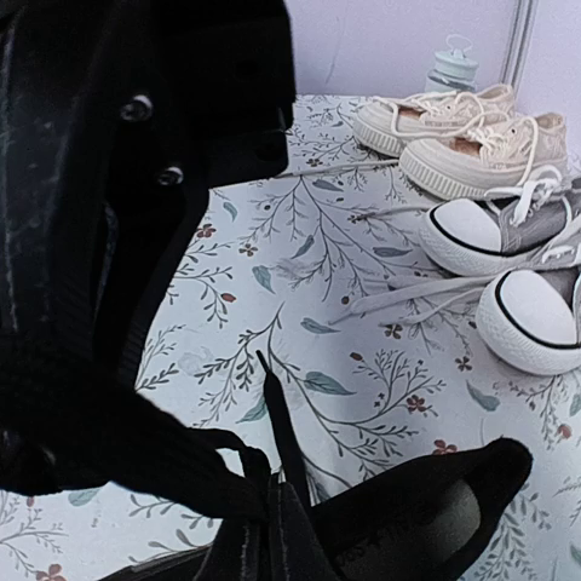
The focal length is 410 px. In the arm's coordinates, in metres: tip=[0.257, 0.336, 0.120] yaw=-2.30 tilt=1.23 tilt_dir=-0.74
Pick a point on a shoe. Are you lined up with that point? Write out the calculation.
Shoe: pixel (386, 124)
Spot straight below the gripper: (263, 559)
Error right in the image ≈ 0.144 m
Error up in the image ≈ 0.389 m
Image right, in the arm's axes = (cos(yaw), sin(yaw)) = (cos(-2.30), sin(-2.30)) = (-0.666, -0.746)
Image up, in the arm's axes = (-sin(yaw), cos(yaw)) = (0.746, -0.666)
Move = error right · image right + error up · image up = 0.144 · (-0.666, -0.746) + 0.389 · (0.746, -0.666) = (0.194, -0.366) m
New position = tip + move = (0.257, 0.336) + (0.194, -0.366) = (0.451, -0.030) m
Distance to move = √(0.194² + (-0.366)²) = 0.414 m
Lined up (within 0.02 m)? 0.414 ≥ 0.02, so no
